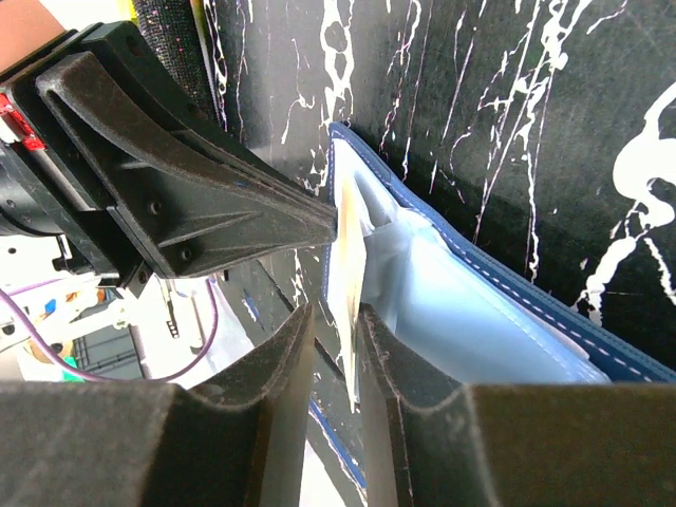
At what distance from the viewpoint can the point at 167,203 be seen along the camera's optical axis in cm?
18.1

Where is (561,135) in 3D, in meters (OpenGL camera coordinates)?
(0.054, 0.029, -0.099)

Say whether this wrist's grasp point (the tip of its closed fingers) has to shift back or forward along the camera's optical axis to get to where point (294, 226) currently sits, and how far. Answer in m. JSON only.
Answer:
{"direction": "forward", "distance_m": 0.040}

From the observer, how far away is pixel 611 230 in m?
0.10

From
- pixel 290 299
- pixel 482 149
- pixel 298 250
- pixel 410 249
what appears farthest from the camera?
pixel 290 299

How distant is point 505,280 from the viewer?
0.12 metres

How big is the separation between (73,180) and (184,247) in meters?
0.06

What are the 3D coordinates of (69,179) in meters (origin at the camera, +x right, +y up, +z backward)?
(-0.098, 0.029, -0.149)

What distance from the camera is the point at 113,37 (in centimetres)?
15.3

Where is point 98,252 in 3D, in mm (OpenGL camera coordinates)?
(-102, 2, -174)

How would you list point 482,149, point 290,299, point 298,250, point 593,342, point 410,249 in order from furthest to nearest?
1. point 290,299
2. point 298,250
3. point 410,249
4. point 482,149
5. point 593,342

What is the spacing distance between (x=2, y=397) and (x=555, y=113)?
0.370 ft

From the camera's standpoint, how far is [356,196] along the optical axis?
15.7cm

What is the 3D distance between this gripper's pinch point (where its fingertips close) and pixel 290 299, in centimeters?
15.4

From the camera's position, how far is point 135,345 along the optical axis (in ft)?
8.84

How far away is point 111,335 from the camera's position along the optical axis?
2688mm

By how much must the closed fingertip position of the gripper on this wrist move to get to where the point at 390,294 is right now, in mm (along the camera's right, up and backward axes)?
(21, 6, -11)

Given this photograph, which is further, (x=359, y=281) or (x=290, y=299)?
(x=290, y=299)

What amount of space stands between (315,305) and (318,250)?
44mm

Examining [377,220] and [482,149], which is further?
[377,220]

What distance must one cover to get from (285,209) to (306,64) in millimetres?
70

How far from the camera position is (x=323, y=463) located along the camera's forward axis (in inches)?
13.54

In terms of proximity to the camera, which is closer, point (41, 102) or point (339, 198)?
point (41, 102)

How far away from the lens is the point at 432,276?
0.458 ft

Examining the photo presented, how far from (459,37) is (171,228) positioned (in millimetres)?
138

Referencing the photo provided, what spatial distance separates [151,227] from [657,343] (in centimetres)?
17.7

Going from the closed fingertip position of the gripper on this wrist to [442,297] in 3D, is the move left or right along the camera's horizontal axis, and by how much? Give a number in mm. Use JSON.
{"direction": "right", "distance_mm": 36}
